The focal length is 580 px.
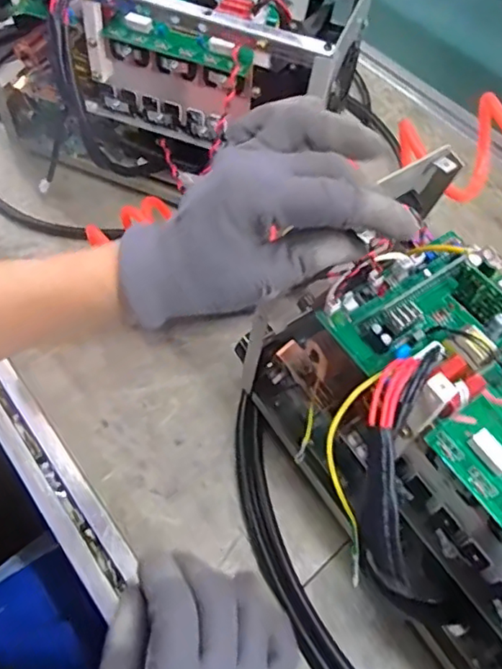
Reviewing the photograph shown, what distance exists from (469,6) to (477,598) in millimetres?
895

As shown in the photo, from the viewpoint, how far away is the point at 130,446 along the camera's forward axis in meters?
0.502

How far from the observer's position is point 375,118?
0.722 m

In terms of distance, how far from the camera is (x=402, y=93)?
73.5 cm

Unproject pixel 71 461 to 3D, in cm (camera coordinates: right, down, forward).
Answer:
(-14.8, 9.9, 49.3)

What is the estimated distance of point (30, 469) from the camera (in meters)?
0.480

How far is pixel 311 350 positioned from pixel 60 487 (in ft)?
0.800

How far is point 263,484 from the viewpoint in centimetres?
49.3

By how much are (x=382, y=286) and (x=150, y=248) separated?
154mm

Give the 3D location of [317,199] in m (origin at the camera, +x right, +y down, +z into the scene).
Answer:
(0.031, -0.065, 0.263)

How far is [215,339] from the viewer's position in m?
0.546

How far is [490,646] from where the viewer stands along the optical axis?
0.426 meters

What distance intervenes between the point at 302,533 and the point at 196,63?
39.7 centimetres

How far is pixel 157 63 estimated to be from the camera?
0.481 metres

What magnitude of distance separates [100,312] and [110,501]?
0.227 metres

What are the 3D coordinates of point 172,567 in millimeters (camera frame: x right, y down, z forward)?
(-42, 118, 327)

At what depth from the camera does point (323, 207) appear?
0.868ft
